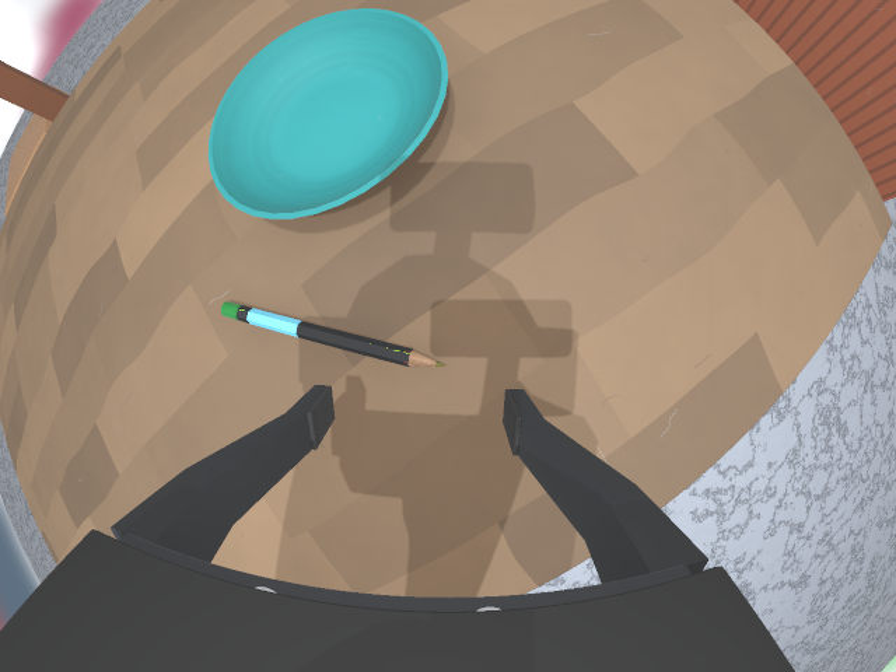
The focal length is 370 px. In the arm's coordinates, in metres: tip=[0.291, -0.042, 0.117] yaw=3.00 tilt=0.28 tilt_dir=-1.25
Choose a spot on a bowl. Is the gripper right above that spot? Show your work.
Bowl: pixel (326, 112)
Where the gripper would land: (429, 394)
Gap right in the image ≈ -0.063 m
Gap up in the image ≈ 0.156 m
Image right, in the arm's axes = (cos(yaw), sin(yaw)) = (cos(3.00), sin(3.00)) = (-0.990, 0.141)
Image up, in the arm's axes = (-sin(yaw), cos(yaw)) = (-0.141, -0.990)
Move = gap right * image right + gap up * image up = -0.063 * (-0.990, 0.141) + 0.156 * (-0.141, -0.990) = (0.040, -0.163) m
Target = tip + move = (0.291, -0.042) + (0.040, -0.163) = (0.331, -0.205) m
Distance to move = sqrt(0.040^2 + (-0.163)^2) = 0.168 m
Lined up (within 0.02 m)? 0.168 >= 0.02, so no
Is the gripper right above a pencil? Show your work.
Pencil: pixel (328, 336)
Where the gripper would land: (429, 394)
Gap right in the image ≈ -0.048 m
Gap up in the image ≈ 0.027 m
Image right, in the arm's axes = (cos(yaw), sin(yaw)) = (cos(3.00), sin(3.00)) = (-0.990, 0.141)
Image up, in the arm's axes = (-sin(yaw), cos(yaw)) = (-0.141, -0.990)
Move = gap right * image right + gap up * image up = -0.048 * (-0.990, 0.141) + 0.027 * (-0.141, -0.990) = (0.044, -0.033) m
Target = tip + move = (0.291, -0.042) + (0.044, -0.033) = (0.335, -0.075) m
Distance to move = sqrt(0.044^2 + (-0.033)^2) = 0.055 m
Lined up (within 0.02 m)? 0.055 >= 0.02, so no
